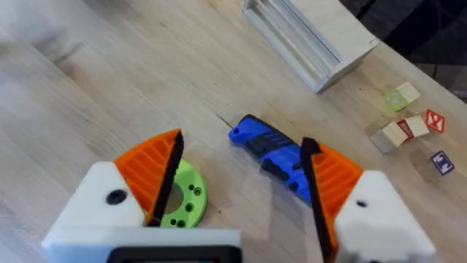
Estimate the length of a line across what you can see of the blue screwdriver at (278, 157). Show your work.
Real size ≈ 4.9 cm
Endpoints: (267, 172), (292, 140)
Size in pixels = √((292 − 267)² + (172 − 140)²) = 41 px
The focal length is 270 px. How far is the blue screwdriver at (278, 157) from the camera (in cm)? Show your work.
Depth = focal length × real size ÷ size in pixels = 270 × 4.9 ÷ 41 = 32.3 cm
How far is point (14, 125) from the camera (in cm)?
30.6
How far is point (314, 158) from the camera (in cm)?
18.8
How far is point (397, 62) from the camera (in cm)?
46.5
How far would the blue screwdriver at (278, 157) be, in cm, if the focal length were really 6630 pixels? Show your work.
Depth = focal length × real size ÷ size in pixels = 6630 × 4.9 ÷ 41 = 792.4 cm
